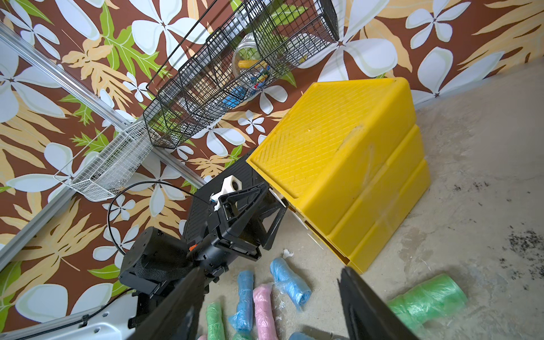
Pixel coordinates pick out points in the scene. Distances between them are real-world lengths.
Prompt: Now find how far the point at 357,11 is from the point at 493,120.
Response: 328 mm

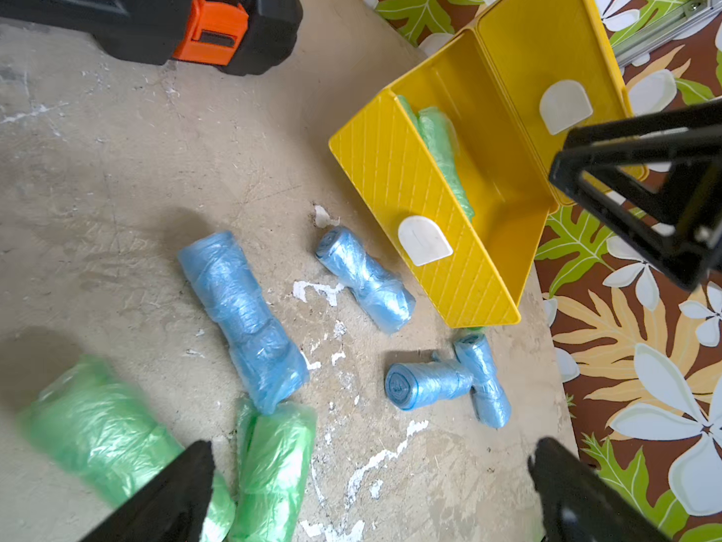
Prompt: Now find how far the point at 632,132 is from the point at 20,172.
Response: 333 mm

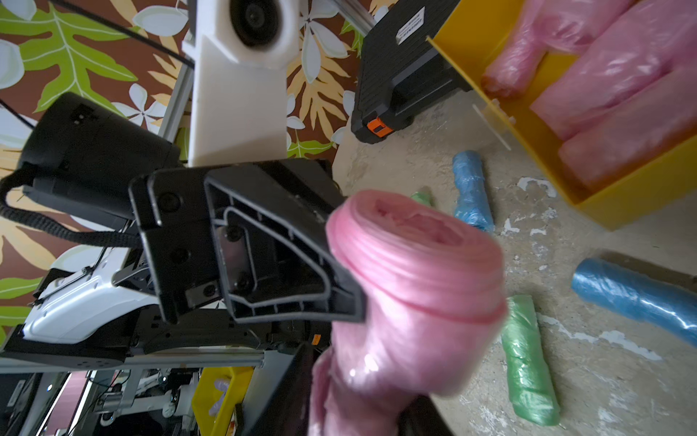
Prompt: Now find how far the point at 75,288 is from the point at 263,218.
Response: 277 mm

